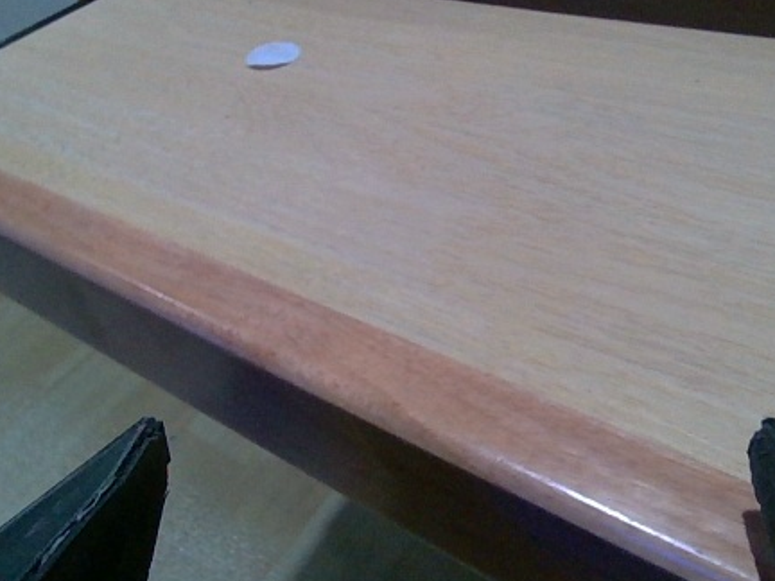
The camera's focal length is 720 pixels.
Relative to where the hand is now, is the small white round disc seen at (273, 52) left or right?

Left

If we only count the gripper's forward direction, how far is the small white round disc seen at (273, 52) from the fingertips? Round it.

10 in

